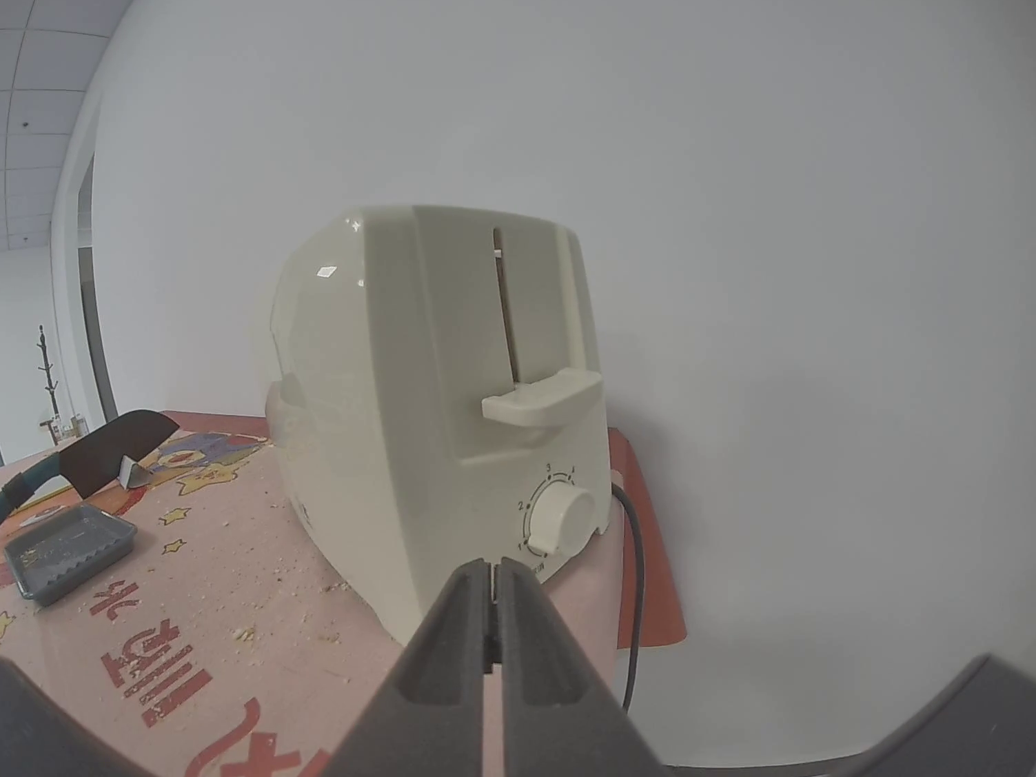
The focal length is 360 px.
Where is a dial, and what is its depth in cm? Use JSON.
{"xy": [555, 518], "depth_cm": 12.7}
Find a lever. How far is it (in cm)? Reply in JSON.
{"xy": [542, 394], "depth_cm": 12.2}
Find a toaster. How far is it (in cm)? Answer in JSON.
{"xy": [427, 402], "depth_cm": 10.7}
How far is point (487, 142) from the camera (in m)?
0.319
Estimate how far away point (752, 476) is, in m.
0.294
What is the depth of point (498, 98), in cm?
30.2
